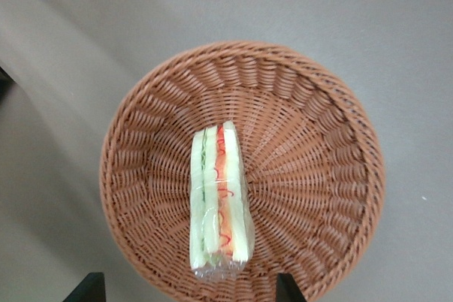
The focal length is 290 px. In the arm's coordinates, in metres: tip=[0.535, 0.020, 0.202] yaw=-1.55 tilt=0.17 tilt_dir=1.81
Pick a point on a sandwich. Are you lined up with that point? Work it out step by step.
Sandwich: pixel (218, 199)
Going straight down, the gripper lands at: (217, 222)
Gap right in the image ≈ -0.002 m
Gap up in the image ≈ 0.017 m
Image right, in the arm's axes = (cos(yaw), sin(yaw)) = (cos(-1.55), sin(-1.55)) = (0.021, -1.000)
Image up, in the arm's axes = (-sin(yaw), cos(yaw)) = (1.000, 0.021)
Move = gap right · image right + gap up · image up = -0.002 · (0.021, -1.000) + 0.017 · (1.000, 0.021) = (0.017, 0.002) m
New position = tip + move = (0.535, 0.020) + (0.017, 0.002) = (0.552, 0.022) m
Length of the move = √(0.017² + 0.002²) = 0.017 m
Lined up (within 0.02 m)? 0.017 < 0.02, so yes
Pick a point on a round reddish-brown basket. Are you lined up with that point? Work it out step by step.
Round reddish-brown basket: pixel (325, 113)
Going straight down, the gripper lands at: (217, 222)
Gap right in the image ≈ 0.100 m
Gap up in the image ≈ 0.094 m
Image right, in the arm's axes = (cos(yaw), sin(yaw)) = (cos(-1.55), sin(-1.55)) = (0.021, -1.000)
Image up, in the arm's axes = (-sin(yaw), cos(yaw)) = (1.000, 0.021)
Move = gap right · image right + gap up · image up = 0.100 · (0.021, -1.000) + 0.094 · (1.000, 0.021) = (0.096, -0.098) m
New position = tip + move = (0.535, 0.020) + (0.096, -0.098) = (0.631, -0.078) m
Length of the move = √(0.096² + (-0.098)²) = 0.137 m
Lined up (within 0.02 m)? 0.137 ≥ 0.02, so no
